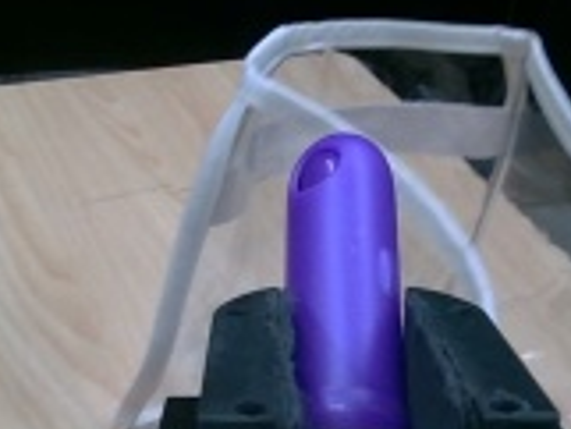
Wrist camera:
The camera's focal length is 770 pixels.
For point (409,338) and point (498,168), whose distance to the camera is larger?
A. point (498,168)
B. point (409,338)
A
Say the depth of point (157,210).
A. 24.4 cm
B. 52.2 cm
B
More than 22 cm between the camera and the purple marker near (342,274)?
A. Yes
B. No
B
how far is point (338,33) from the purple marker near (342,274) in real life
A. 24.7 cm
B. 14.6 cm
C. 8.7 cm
A
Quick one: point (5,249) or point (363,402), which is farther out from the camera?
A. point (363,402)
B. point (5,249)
B
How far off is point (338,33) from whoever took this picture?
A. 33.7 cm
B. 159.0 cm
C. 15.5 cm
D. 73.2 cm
A
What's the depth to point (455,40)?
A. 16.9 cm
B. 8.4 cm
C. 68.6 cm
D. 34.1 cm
D
